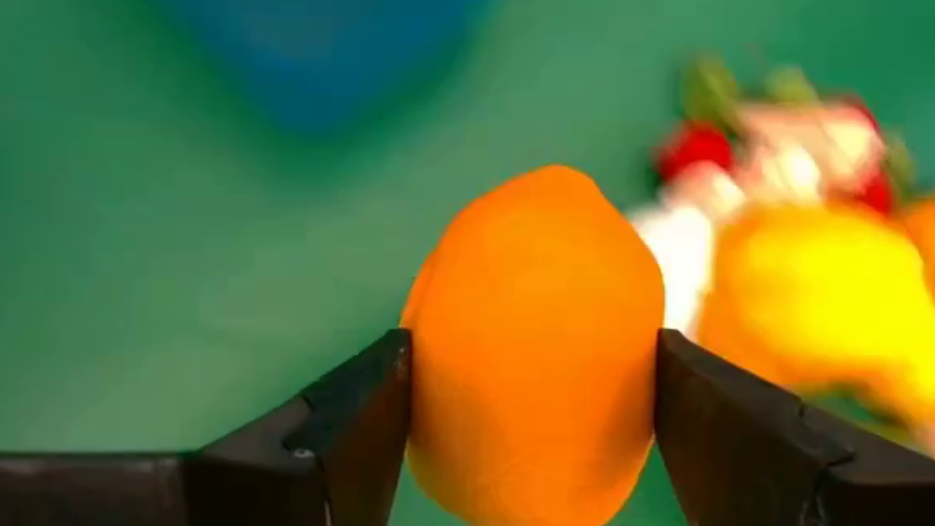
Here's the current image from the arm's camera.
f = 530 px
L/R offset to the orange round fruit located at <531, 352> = 0.1 cm to the right
